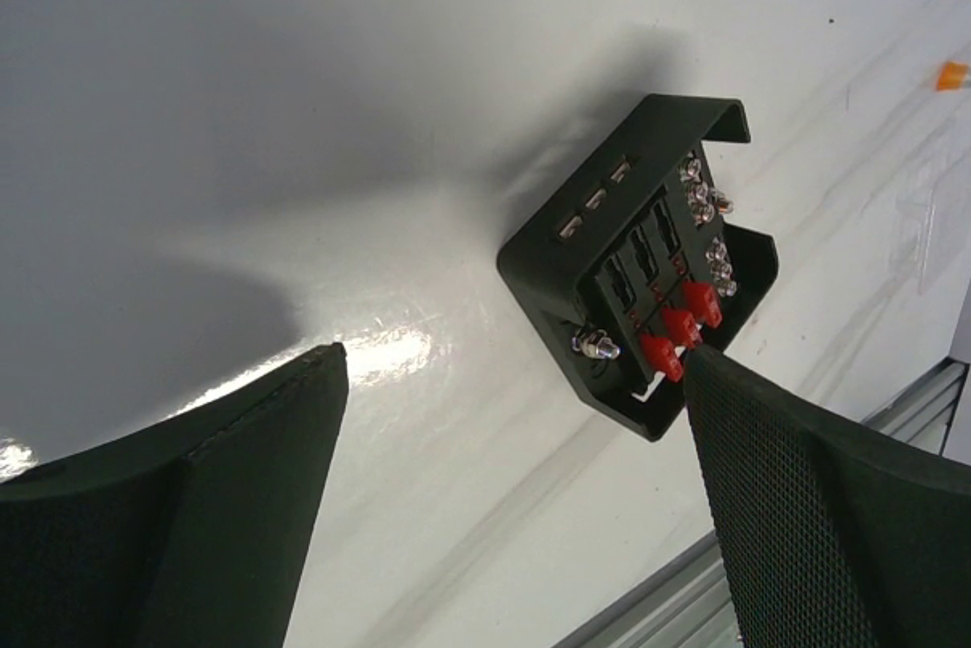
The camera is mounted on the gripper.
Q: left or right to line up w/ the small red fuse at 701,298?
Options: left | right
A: right
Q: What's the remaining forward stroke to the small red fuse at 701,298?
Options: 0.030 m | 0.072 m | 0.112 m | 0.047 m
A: 0.047 m
